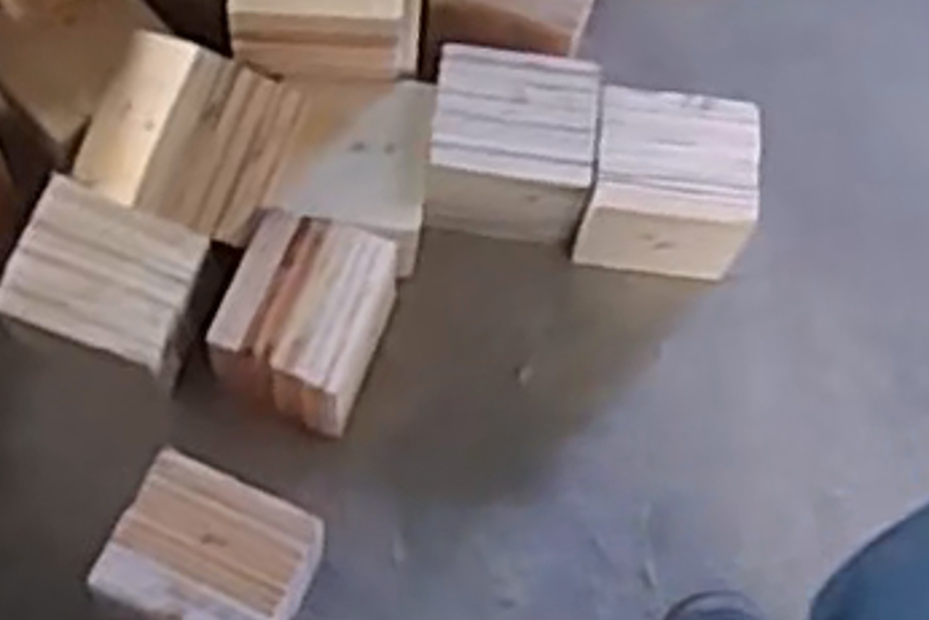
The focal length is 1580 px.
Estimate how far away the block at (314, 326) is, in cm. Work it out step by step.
Opposite edges: (339, 223), (262, 410)
True size ≈ 11.6 cm
Size in the image = sqrt((339 - 262)^2 + (410 - 223)^2) = 202 px
Depth = focal length * true size / size in the image = 1580 * 11.6 / 202 = 90.7 cm
